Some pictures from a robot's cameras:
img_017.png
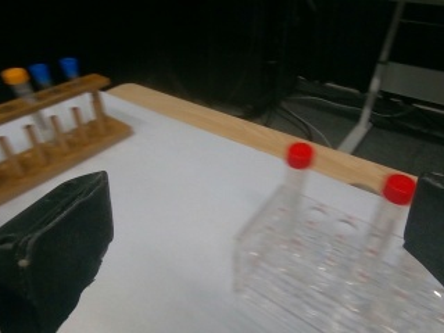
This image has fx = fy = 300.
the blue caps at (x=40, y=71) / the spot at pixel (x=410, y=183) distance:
16.4 inches
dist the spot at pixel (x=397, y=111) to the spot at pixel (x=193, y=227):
72.8 inches
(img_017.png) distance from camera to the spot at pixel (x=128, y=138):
18.6 inches
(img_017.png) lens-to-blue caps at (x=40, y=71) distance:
15.0 inches
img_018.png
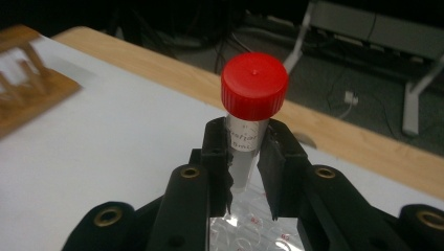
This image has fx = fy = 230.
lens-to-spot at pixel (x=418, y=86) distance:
51.4 inches
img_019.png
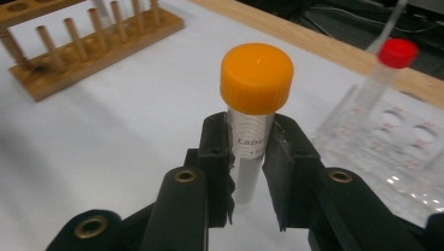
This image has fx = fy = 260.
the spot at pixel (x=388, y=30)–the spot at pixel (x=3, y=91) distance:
67.0 inches
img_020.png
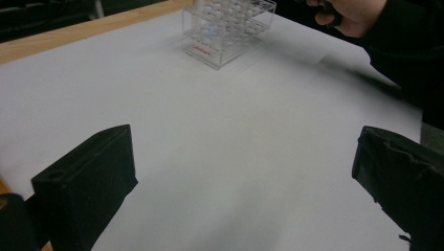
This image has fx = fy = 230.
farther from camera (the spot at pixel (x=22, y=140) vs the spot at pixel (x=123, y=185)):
the spot at pixel (x=22, y=140)
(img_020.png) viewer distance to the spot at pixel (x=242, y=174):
9.3 inches
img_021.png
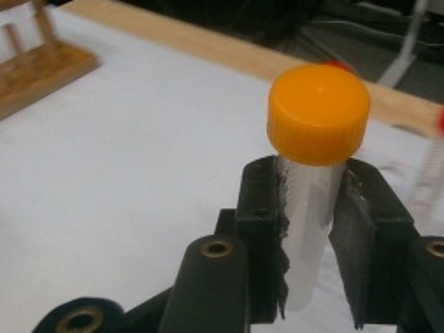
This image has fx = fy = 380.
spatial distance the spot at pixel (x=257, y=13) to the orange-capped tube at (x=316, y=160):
63.3 inches
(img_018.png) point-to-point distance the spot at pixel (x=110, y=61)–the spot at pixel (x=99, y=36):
4.4 inches
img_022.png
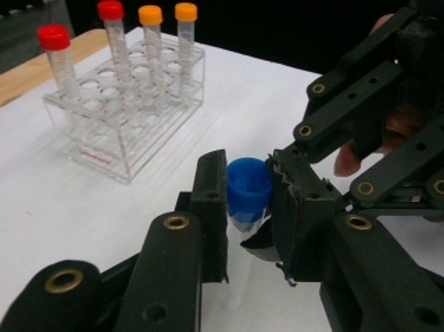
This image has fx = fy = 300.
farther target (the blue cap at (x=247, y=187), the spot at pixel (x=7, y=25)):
the spot at pixel (x=7, y=25)
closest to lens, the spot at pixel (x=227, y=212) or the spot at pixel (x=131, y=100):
the spot at pixel (x=227, y=212)
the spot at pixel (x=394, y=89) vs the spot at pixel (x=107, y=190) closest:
the spot at pixel (x=394, y=89)
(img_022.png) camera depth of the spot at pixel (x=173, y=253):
2.4 inches
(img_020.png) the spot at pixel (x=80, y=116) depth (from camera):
10.2 inches
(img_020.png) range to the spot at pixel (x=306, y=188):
9.2 inches
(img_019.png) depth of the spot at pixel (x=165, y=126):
11.5 inches
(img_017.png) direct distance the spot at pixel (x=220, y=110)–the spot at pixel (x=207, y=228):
58.5 inches
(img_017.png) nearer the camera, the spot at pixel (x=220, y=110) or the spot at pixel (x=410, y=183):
the spot at pixel (x=410, y=183)
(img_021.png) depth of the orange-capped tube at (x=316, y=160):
2.5 inches
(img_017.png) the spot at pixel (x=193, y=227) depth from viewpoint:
13.0 inches
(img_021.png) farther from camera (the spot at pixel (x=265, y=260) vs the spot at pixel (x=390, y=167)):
the spot at pixel (x=390, y=167)
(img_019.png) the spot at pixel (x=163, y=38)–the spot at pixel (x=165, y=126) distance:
7.0 inches
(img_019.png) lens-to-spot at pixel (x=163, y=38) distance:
15.9 inches
